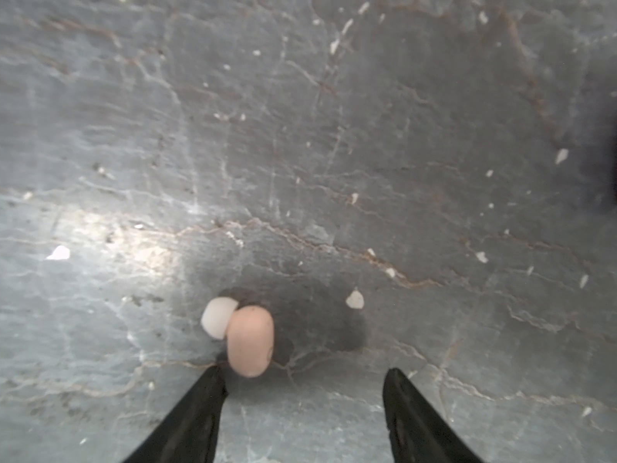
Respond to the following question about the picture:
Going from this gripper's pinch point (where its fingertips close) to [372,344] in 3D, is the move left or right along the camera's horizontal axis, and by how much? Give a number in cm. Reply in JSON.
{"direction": "right", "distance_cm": 2.8}

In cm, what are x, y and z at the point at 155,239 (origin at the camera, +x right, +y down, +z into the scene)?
(-4.8, 0.2, 8.2)

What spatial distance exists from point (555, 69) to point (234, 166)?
0.391 ft

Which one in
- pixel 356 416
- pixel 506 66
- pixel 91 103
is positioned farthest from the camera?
pixel 356 416

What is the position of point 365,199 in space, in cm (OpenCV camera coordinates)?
(2.0, -1.1, 9.2)

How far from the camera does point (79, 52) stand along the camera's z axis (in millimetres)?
68

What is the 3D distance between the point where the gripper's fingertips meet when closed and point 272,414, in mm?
25

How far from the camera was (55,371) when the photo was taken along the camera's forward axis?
85mm

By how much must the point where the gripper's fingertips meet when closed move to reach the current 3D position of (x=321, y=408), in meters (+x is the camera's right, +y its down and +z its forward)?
(0.007, 0.019, 0.015)

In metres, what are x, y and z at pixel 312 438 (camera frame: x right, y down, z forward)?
(0.002, 0.084, 0.112)

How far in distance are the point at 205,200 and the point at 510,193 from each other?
0.115 meters

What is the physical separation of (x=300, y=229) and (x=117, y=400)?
3.40 inches

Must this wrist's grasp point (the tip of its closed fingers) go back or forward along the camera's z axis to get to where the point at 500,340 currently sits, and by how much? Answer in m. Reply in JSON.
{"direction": "forward", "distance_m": 0.026}

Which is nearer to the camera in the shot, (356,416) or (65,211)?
(65,211)

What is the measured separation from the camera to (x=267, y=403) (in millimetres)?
104

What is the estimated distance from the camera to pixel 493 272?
11.1cm

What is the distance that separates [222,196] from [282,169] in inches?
0.83

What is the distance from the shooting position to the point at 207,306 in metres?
0.090

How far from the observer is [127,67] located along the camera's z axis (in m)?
0.071

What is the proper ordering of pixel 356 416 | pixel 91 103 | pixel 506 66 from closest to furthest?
1. pixel 91 103
2. pixel 506 66
3. pixel 356 416

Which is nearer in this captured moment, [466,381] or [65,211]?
[65,211]

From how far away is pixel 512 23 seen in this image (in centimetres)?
8.8

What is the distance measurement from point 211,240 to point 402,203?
68 mm

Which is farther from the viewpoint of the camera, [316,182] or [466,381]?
[466,381]

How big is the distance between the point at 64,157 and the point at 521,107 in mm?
150

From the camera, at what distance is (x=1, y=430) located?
8.6 cm

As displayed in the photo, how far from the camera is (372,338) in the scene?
0.106 metres
